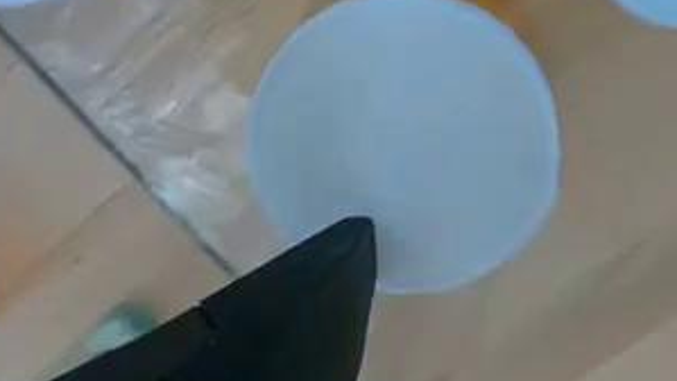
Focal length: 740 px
Measure how much further back point x=583, y=112 is relative to point x=499, y=64. Measure in cm. Round it.
Around 6 centimeters.
Measure how much further back point x=3, y=180 is relative to point x=530, y=178. Measure in cm. Round it.
Around 15 centimeters.
Measure how much further back point x=673, y=109 is relative to point x=365, y=198. Measure in cm. Round it.
Around 5 centimeters.
